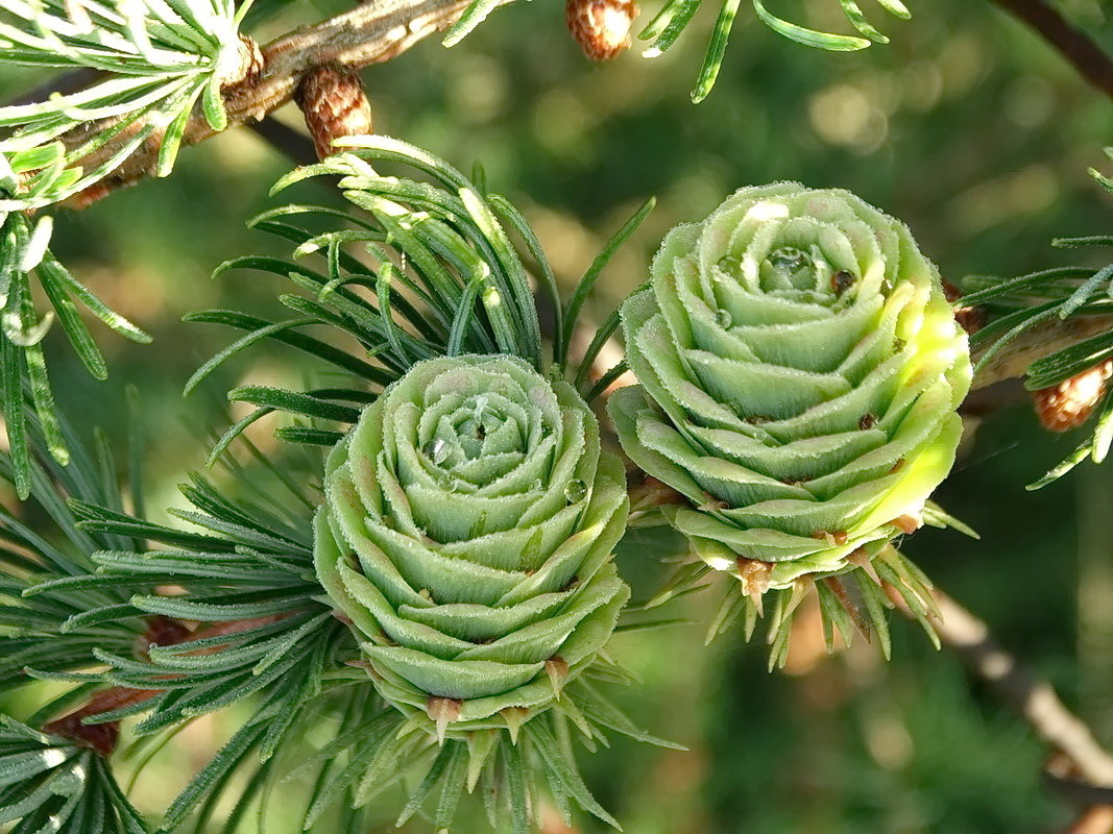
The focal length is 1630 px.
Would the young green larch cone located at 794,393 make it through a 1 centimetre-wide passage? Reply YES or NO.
NO
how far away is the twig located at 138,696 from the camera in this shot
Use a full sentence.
The twig located at 138,696 is at a depth of 12.4 centimetres.
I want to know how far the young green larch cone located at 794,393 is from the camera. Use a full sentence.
Relative to the camera, the young green larch cone located at 794,393 sits at a depth of 10.3 centimetres.
